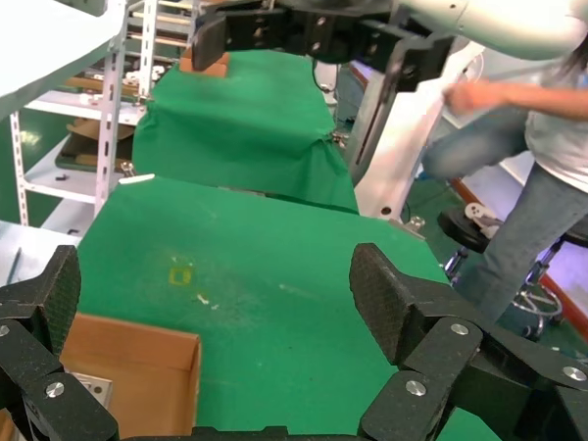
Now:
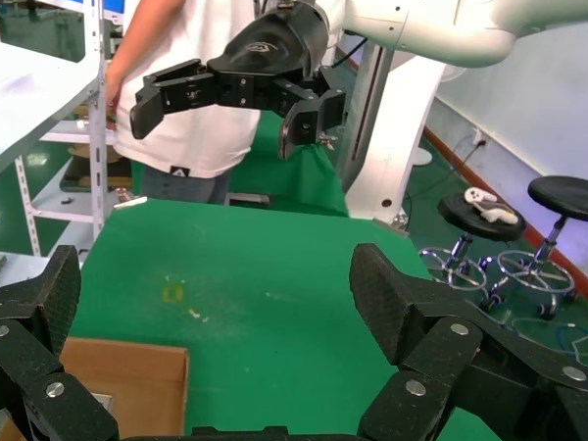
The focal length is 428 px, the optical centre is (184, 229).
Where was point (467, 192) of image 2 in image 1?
[468, 207]
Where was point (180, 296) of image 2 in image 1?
[188, 280]
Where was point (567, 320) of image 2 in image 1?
[552, 344]
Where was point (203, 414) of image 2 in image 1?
[211, 408]
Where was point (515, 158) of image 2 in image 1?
[515, 181]
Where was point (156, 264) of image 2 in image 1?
[163, 244]
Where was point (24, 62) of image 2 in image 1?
[39, 9]
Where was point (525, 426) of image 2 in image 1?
on the gripper
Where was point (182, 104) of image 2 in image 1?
[245, 43]
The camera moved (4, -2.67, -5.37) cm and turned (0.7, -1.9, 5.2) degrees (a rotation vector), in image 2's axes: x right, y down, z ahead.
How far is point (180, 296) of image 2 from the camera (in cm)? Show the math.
Match in image 1: (188, 280)
Lens distortion: small
Without the rotation = (188, 280) rotated by (-0.7, 1.9, -5.2) degrees = (207, 284)
Disparity in x = 207 − 180 = 27 px
Pixels from centre = 207 − 184 = 23 px
Depth = (focal length × move right − pixels from centre × move ahead) ÷ disparity = (428 × 4 − 23 × (-5.37)) ÷ 27 = (1712 − (-123.51)) ÷ 27 = 1835.51 ÷ 27 = 68.0 cm
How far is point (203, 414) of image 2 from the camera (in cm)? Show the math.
Match in image 1: (211, 408)
Lens distortion: small
Without the rotation = (211, 408) rotated by (-0.7, 1.9, -5.2) degrees = (242, 411)
Disparity in x = 242 − 203 = 39 px
Pixels from centre = 242 − 184 = 58 px
Depth = (focal length × move right − pixels from centre × move ahead) ÷ disparity = (428 × 4 − 58 × (-5.37)) ÷ 39 = (1712 − (-311.46)) ÷ 39 = 2023.46 ÷ 39 = 51.9 cm
